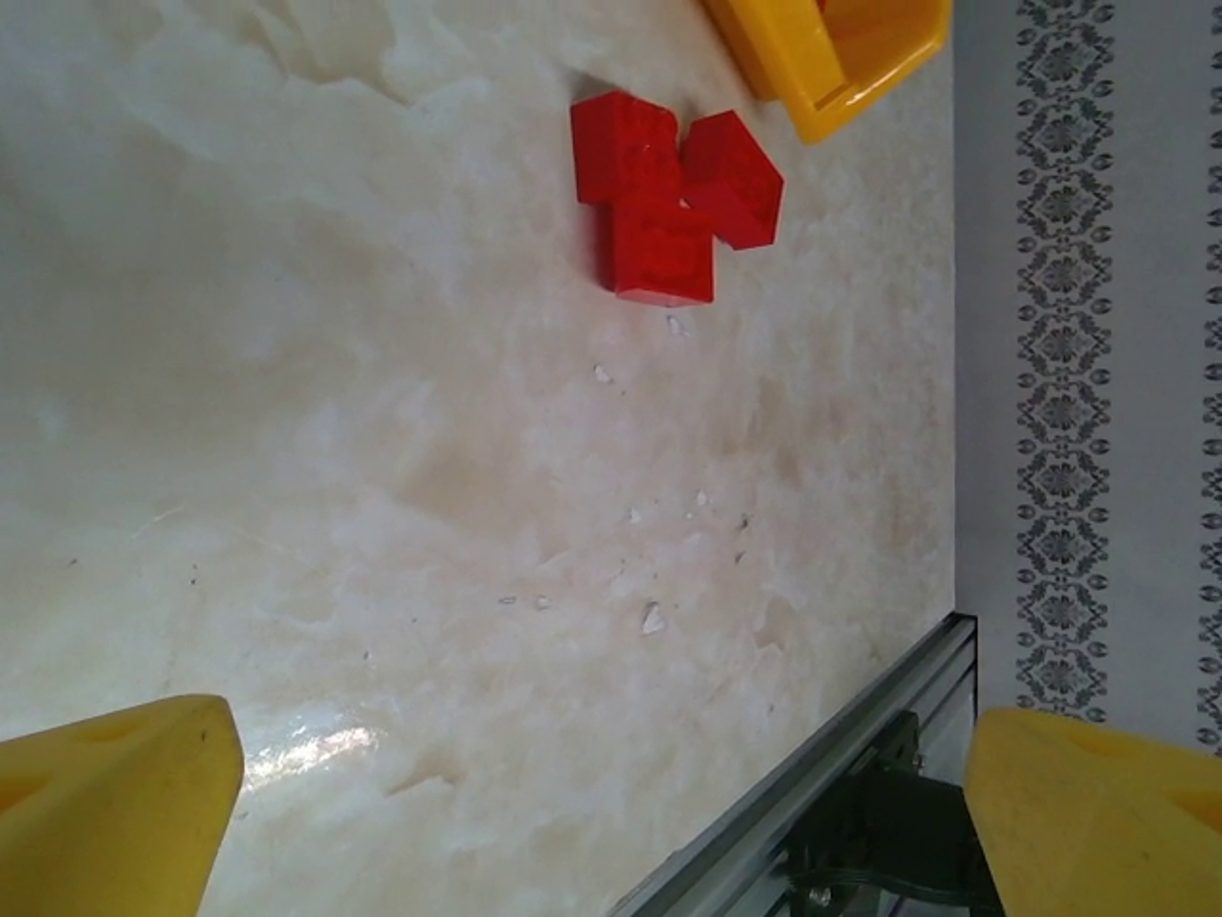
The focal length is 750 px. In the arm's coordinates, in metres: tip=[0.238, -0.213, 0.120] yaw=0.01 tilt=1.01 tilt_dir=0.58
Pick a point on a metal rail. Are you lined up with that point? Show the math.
Metal rail: pixel (820, 784)
Spot straight below the gripper: (199, 630)
Error right in the image ≈ 0.340 m
Error up in the image ≈ -0.137 m
Image right, in the arm's axes = (cos(yaw), sin(yaw)) = (cos(0.01), sin(0.01)) = (1.000, 0.010)
Image up, in the arm's axes = (-sin(yaw), cos(yaw)) = (-0.010, 1.000)
Move = error right × image right + error up × image up = 0.340 × (1.000, 0.010) + (-0.137) × (-0.010, 1.000) = (0.341, -0.134) m
New position = tip + move = (0.238, -0.213) + (0.341, -0.134) = (0.579, -0.347) m
Distance to move = √(0.341² + (-0.134)²) = 0.366 m
Lined up (within 0.02 m)? 0.366 ≥ 0.02, so no
